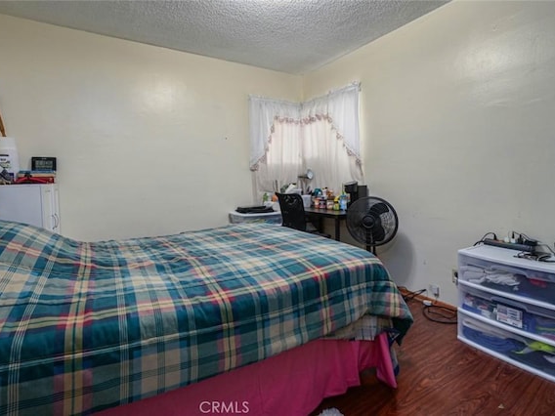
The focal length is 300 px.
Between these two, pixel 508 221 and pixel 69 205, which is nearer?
pixel 508 221

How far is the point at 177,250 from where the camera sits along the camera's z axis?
1810mm

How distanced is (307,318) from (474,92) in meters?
2.13

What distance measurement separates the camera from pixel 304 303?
1.31 metres

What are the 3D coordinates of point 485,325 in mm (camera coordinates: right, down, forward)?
(1343, 764, 1952)

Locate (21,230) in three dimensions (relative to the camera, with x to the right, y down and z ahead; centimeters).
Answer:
(-123, 11, 140)

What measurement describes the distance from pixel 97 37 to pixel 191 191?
65.5 inches

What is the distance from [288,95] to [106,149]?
2.28 metres

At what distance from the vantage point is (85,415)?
886 millimetres

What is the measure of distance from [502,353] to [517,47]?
6.50ft

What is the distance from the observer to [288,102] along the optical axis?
3.87 meters

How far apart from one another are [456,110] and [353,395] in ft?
7.14

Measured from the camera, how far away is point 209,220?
338cm

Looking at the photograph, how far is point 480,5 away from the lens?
2.18m

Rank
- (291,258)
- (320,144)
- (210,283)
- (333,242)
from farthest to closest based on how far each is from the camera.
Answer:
1. (320,144)
2. (333,242)
3. (291,258)
4. (210,283)

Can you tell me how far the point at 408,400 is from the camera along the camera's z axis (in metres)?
1.51

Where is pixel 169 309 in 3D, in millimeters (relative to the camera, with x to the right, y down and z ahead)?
(-385, 360, 1052)

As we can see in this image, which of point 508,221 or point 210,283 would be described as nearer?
point 210,283

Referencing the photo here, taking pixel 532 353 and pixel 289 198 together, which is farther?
pixel 289 198

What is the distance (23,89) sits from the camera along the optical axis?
2474mm

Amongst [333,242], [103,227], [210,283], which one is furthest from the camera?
[103,227]

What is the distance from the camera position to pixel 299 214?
3086mm

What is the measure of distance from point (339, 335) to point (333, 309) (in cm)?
17
